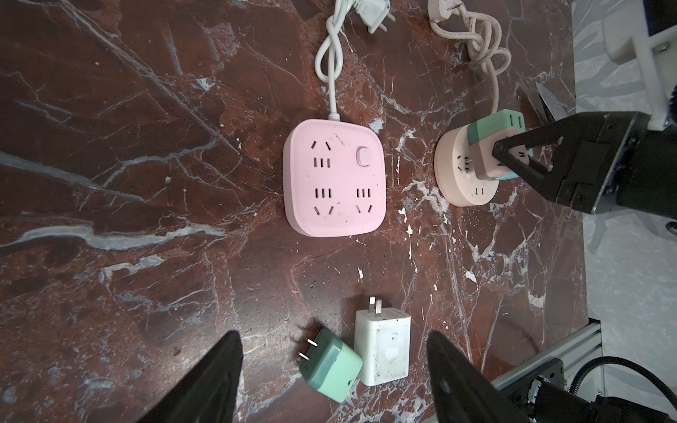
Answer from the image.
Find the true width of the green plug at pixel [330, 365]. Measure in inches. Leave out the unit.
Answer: 1.9
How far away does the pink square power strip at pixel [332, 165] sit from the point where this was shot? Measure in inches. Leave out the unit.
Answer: 8.4
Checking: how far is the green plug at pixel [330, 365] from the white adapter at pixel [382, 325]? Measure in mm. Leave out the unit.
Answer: 59
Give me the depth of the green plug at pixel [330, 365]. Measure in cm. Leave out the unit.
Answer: 20.9
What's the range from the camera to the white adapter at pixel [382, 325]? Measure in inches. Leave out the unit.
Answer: 9.1
